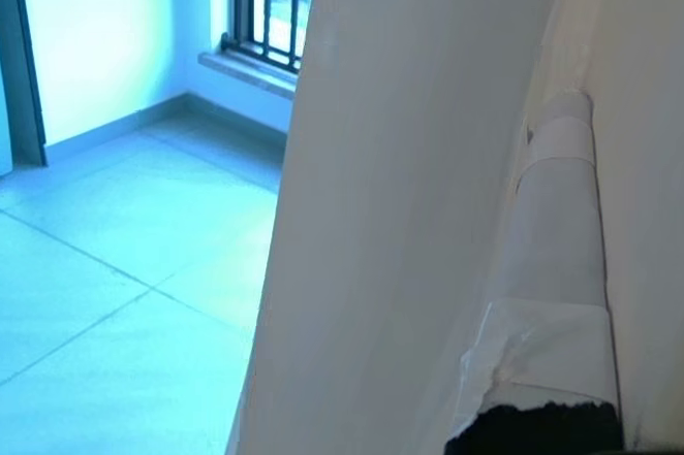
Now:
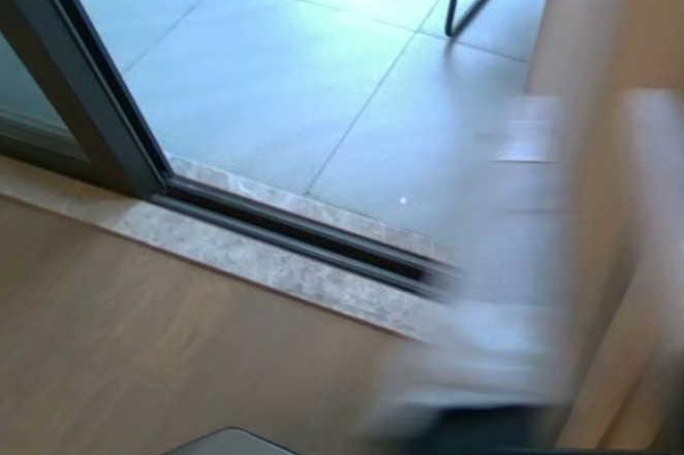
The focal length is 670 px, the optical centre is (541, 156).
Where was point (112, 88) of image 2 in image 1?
out of view
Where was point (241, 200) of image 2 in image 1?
out of view
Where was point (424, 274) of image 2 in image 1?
out of view
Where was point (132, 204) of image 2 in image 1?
out of view
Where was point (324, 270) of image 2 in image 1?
out of view
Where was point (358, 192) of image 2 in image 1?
out of view
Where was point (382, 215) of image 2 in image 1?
out of view
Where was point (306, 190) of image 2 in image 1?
out of view
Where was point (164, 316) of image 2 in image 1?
out of view
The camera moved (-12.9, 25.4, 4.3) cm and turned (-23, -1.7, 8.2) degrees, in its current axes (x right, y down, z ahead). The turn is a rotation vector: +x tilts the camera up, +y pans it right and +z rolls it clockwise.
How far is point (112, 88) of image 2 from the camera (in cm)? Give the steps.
Same point in image 1: out of view, so can't triangulate
Depth by eye ~ 119.4 cm
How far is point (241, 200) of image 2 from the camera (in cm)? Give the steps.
Same point in image 1: out of view, so can't triangulate
Depth by eye ~ 137.6 cm
